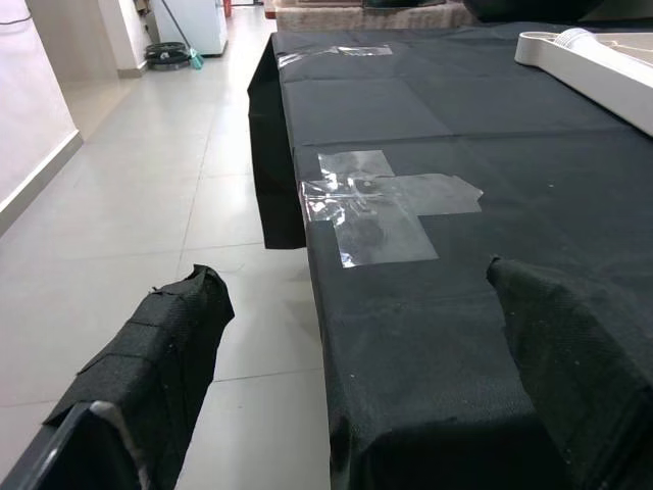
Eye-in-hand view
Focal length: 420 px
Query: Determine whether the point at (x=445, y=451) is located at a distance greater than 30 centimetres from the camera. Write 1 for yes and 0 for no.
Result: 0
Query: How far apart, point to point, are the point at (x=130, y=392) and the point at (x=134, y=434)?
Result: 0.7 centimetres
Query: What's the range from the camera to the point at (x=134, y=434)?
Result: 6.3 centimetres
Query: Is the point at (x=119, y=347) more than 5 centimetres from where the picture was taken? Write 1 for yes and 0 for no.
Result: 1
